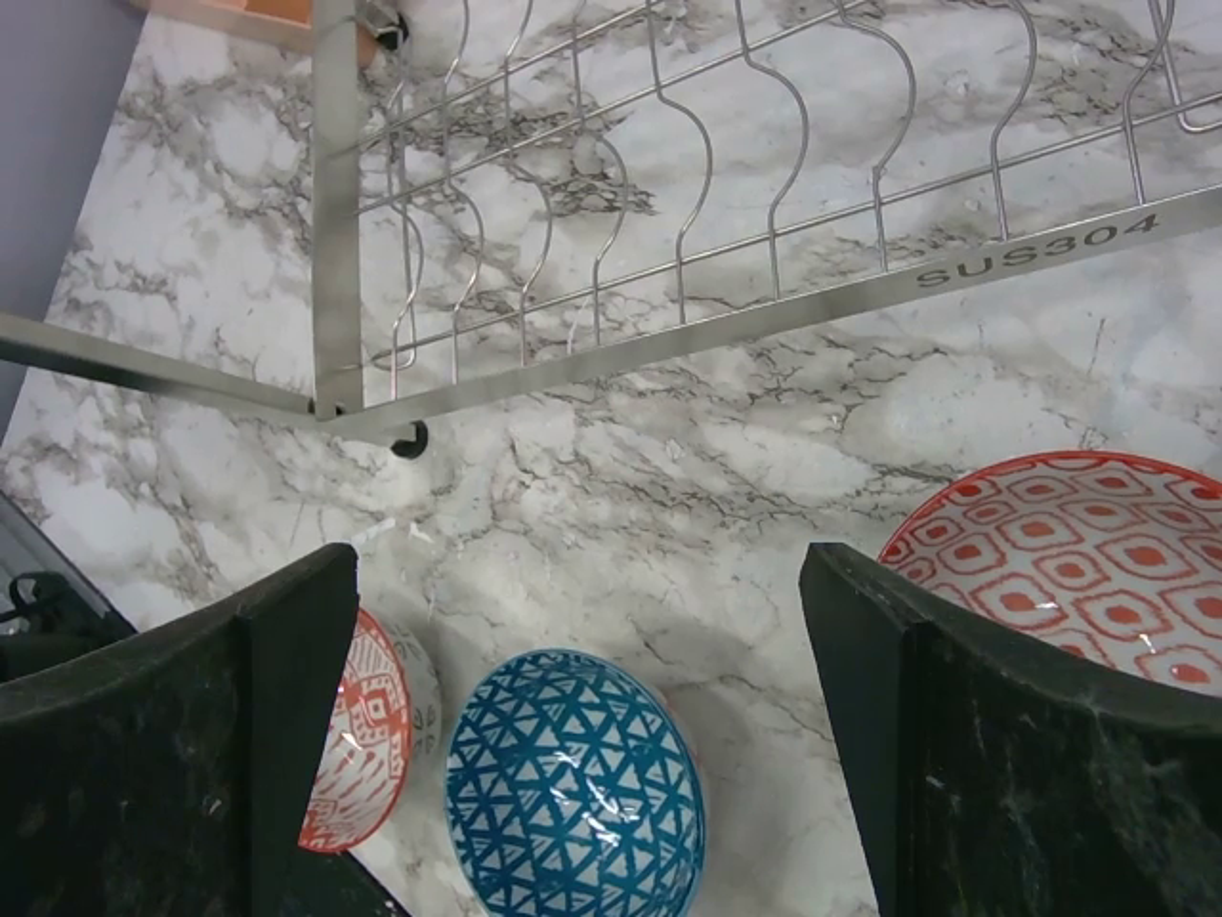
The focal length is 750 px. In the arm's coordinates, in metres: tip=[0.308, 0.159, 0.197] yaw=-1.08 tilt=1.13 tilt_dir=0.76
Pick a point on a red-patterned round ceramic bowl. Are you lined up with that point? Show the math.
Red-patterned round ceramic bowl: at (1089, 553)
Where the gripper would land, going straight down: (813, 576)
Offset right in the picture ≈ 0.096 m
Offset up in the picture ≈ 0.003 m
Picture right, in the arm's axes = (cos(yaw), sin(yaw)) = (cos(-1.08), sin(-1.08)) = (0.471, -0.882)
Picture up, in the arm's axes = (-sin(yaw), cos(yaw)) = (0.882, 0.471)
Move = offset right · picture right + offset up · picture up = 0.096 · (0.471, -0.882) + 0.003 · (0.882, 0.471) = (0.048, -0.083) m
Target = tip + move = (0.308, 0.159) + (0.048, -0.083) = (0.356, 0.076) m
Length of the move = √(0.048² + (-0.083)²) = 0.096 m
Lined up (within 0.02 m)? 0.096 ≥ 0.02, so no
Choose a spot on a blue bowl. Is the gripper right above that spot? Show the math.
Blue bowl: at (575, 801)
Where the gripper would land, going straight down: (813, 576)
Offset right in the picture ≈ -0.108 m
Offset up in the picture ≈ -0.096 m
Picture right, in the arm's axes = (cos(yaw), sin(yaw)) = (cos(-1.08), sin(-1.08)) = (0.471, -0.882)
Picture up, in the arm's axes = (-sin(yaw), cos(yaw)) = (0.882, 0.471)
Move = offset right · picture right + offset up · picture up = -0.108 · (0.471, -0.882) + (-0.096) · (0.882, 0.471) = (-0.136, 0.050) m
Target = tip + move = (0.308, 0.159) + (-0.136, 0.050) = (0.172, 0.209) m
Length of the move = √((-0.136)² + 0.050²) = 0.145 m
Lined up (within 0.02 m)? 0.145 ≥ 0.02, so no
